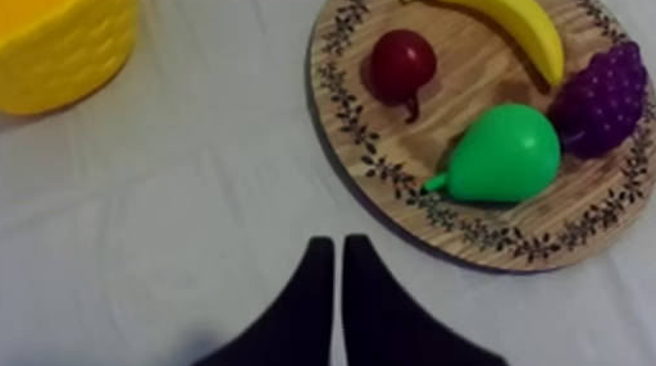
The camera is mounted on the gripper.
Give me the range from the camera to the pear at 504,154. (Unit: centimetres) 31.5
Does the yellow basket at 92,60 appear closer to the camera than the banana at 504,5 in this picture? Yes.
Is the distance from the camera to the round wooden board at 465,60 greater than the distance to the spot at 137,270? Yes.
